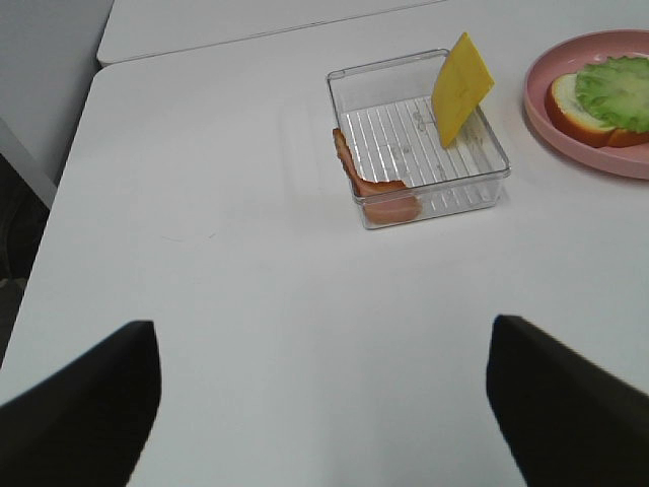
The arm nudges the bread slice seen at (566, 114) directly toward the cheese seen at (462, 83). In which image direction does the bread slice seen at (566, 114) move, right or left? left
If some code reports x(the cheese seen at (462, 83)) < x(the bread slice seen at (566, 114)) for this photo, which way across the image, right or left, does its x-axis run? right
